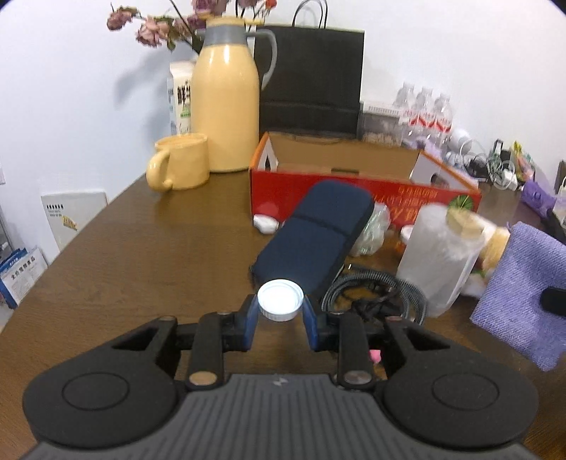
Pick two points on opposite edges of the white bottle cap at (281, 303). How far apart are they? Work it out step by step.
Real span ~ 2.5 cm
Opposite edges: (277, 279), (285, 321)
Apparent span = sqrt((285 - 277)**2 + (321 - 279)**2) = 43 px
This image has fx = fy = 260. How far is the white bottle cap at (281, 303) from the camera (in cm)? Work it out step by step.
Depth = focal length * real span / apparent span = 260 * 2.5 / 43 = 15.1 cm
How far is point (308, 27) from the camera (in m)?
0.464
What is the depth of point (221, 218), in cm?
34.1
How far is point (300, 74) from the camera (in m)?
0.526
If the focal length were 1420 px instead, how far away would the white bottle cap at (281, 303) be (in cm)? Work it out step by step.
Depth = focal length * real span / apparent span = 1420 * 2.5 / 43 = 82.6 cm
